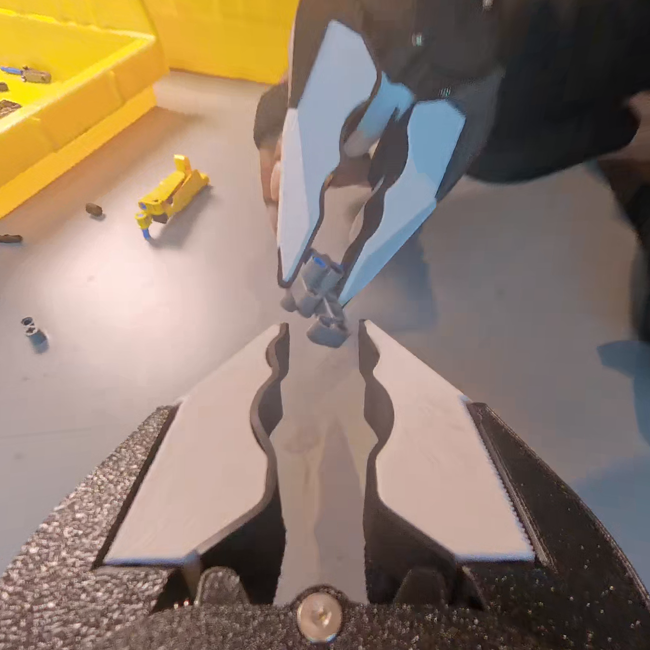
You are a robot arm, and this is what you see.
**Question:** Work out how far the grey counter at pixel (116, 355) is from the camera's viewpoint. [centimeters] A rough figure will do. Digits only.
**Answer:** 22

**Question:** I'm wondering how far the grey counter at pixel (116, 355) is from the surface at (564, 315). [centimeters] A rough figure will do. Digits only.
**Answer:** 26

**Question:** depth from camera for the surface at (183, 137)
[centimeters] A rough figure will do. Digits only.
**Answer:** 36

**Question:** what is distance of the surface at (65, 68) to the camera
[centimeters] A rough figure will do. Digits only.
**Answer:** 41

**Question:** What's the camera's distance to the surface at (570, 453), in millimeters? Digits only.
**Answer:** 178

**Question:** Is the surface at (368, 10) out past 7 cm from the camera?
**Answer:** Yes

